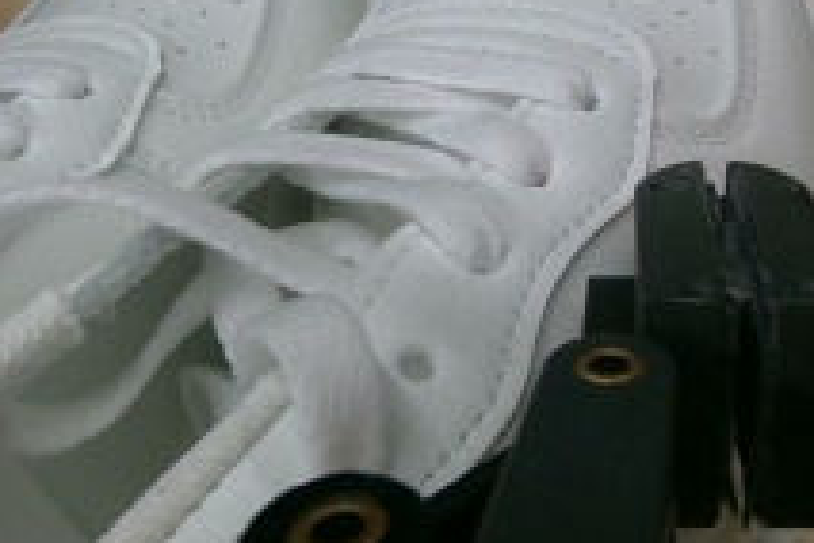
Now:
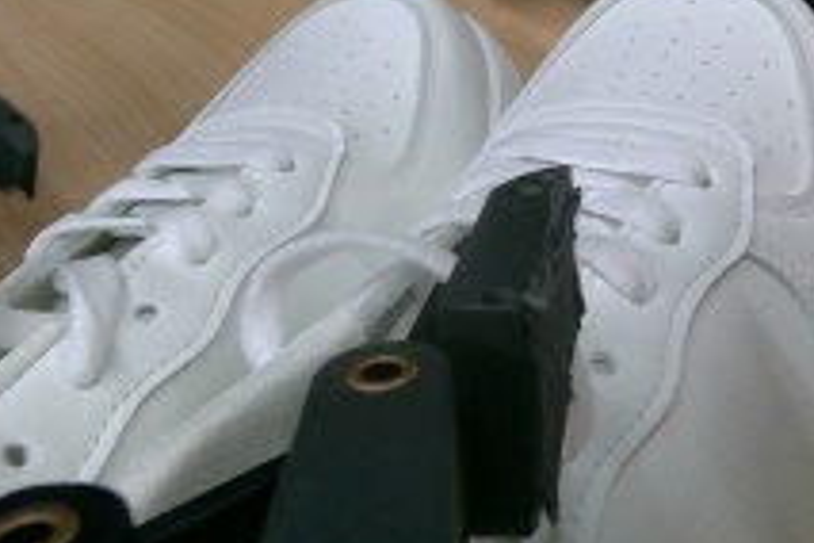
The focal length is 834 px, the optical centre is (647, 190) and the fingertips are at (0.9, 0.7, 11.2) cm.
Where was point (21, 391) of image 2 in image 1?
out of view
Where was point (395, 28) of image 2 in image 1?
out of view
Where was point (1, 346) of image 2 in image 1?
out of view
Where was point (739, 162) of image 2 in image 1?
[638, 75]
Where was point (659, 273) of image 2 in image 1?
[512, 228]
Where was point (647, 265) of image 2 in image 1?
[497, 218]
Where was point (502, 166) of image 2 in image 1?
[324, 85]
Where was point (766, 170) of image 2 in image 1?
[673, 85]
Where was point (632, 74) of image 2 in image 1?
out of view
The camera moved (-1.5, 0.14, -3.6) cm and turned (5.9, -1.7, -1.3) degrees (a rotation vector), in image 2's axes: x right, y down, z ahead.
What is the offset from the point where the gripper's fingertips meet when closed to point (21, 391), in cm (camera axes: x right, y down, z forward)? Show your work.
In image 1: out of view, so can't triangulate
Estimated depth ≈ 12.7 cm
Right of the camera ≈ -9.7 cm
Down from the camera ≈ 3.1 cm
From the fingertips = (right, down, depth) - fingertips = (-9.7, 3.1, 12.7) - (0.9, 0.7, 11.2) = (-10.6, 2.4, 1.5) cm
If I closed now, would that point be between the fingertips? no
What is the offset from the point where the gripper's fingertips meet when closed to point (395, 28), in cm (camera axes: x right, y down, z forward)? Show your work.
In image 1: out of view, so can't triangulate
Estimated depth ≈ 22.4 cm
Right of the camera = (x - centre x) * depth / focal length = (395 - 647) * 22.4 / 834 = -6.8 cm
Down from the camera = (y - centre y) * depth / focal length = (28 - 190) * 22.4 / 834 = -4.4 cm
From the fingertips = (right, down, depth) - fingertips = (-6.8, -4.4, 22.4) - (0.9, 0.7, 11.2) = (-7.7, -5.1, 11.2) cm
If I closed now, would that point be between the fingertips? no
